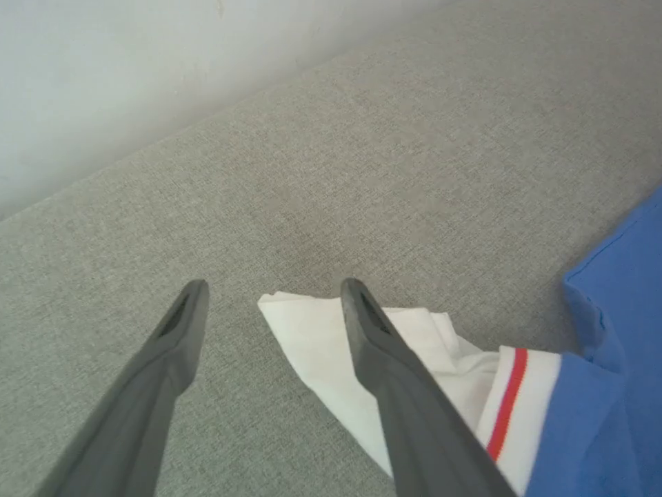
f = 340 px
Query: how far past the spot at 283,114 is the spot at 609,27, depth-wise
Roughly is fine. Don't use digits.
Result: Twelve centimetres
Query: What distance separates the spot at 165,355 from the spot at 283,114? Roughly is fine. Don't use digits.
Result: Twenty-one centimetres
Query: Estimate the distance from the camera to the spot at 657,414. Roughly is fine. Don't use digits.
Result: Eighteen centimetres
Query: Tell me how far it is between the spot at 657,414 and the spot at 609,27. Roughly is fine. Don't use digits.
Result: Thirty-nine centimetres
